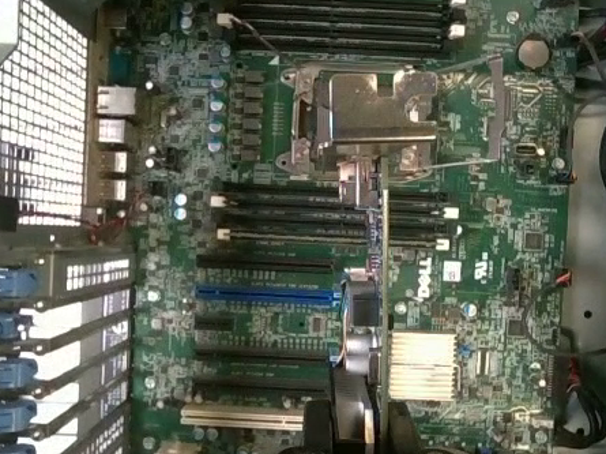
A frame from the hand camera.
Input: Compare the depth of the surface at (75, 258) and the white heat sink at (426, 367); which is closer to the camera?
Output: surface at (75, 258)
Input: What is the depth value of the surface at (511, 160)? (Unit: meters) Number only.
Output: 0.348
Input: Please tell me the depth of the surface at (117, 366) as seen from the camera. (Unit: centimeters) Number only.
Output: 33.6
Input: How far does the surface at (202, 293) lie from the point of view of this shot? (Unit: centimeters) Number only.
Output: 34.8
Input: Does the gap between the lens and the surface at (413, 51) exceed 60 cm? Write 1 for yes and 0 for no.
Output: 0
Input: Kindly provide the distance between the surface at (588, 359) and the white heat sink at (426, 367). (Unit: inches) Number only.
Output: 4.4
